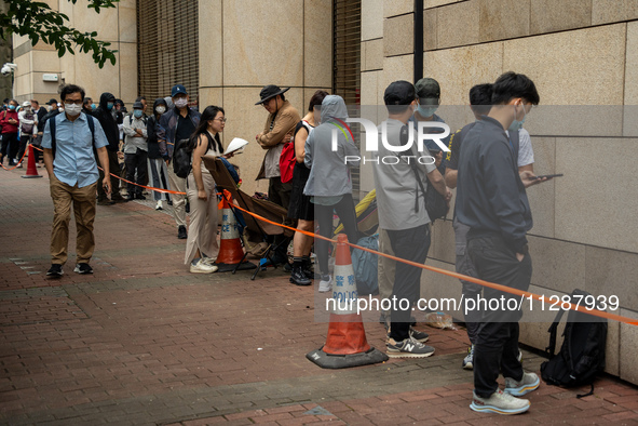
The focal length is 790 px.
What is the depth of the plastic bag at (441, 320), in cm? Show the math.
Opposite edges: (425, 315), (456, 329)
True size ≈ 29.0 cm
Size in the image = √((456 − 425)² + (329 − 315)²) = 34 px
Depth = focal length × true size / size in the image = 790 × 29.0 / 34 = 673.8 cm
